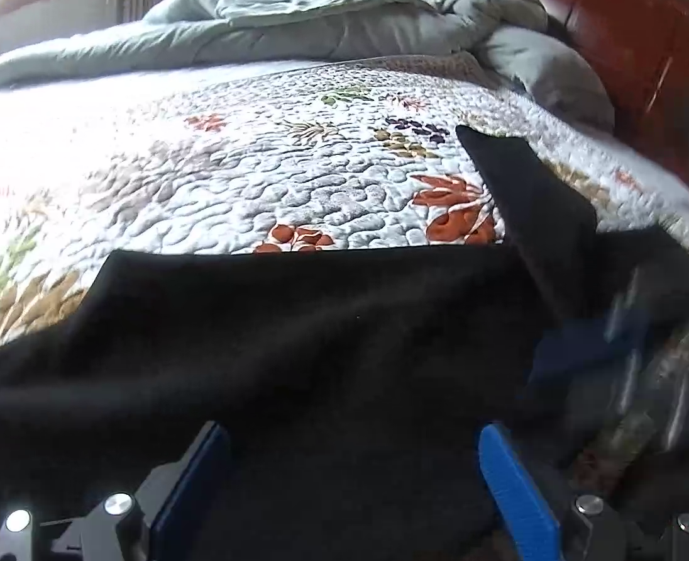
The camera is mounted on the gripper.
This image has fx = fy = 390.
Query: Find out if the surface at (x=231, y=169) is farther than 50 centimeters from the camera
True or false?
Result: false
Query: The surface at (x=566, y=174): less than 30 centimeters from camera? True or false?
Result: false
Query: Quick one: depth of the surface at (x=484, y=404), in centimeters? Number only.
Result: 17.8
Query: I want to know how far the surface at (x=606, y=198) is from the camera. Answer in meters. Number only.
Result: 0.423
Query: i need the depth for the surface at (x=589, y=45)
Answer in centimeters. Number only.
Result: 82.7
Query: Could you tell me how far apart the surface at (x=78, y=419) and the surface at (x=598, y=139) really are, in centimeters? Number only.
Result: 97.1
